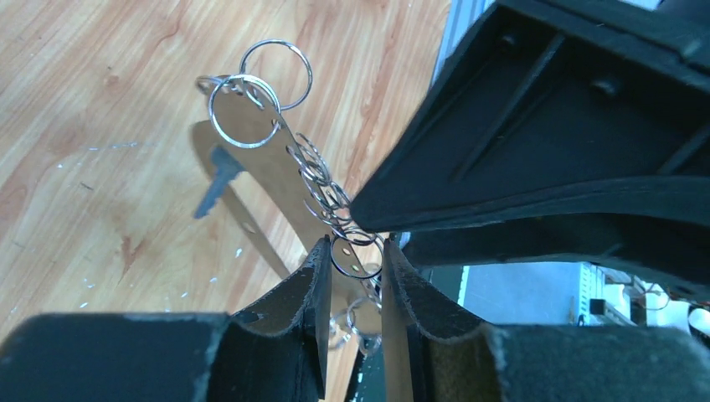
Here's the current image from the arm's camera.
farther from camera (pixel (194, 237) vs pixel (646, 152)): Pixel (194, 237).
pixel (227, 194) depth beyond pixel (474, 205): 16.9 centimetres.
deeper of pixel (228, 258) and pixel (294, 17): Pixel (294, 17).
